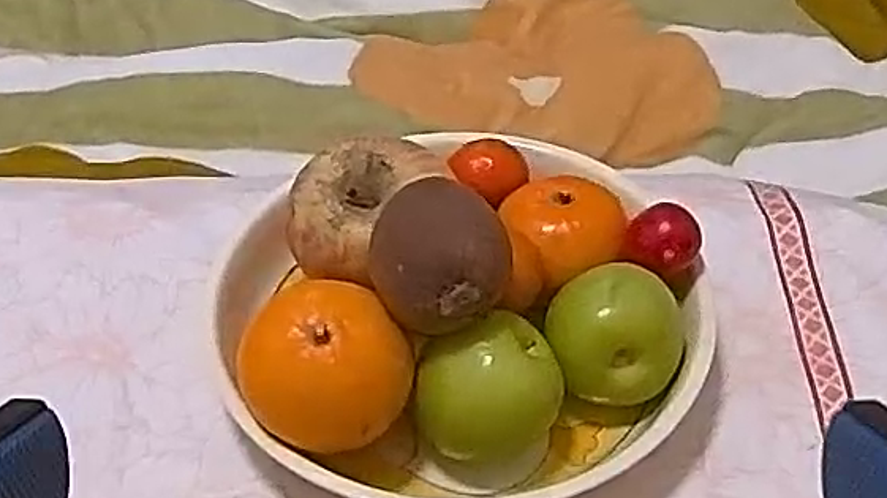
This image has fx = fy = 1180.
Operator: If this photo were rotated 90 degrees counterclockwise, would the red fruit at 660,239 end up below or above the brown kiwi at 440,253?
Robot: above
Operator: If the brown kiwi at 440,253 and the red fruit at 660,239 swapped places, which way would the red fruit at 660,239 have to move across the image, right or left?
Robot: left
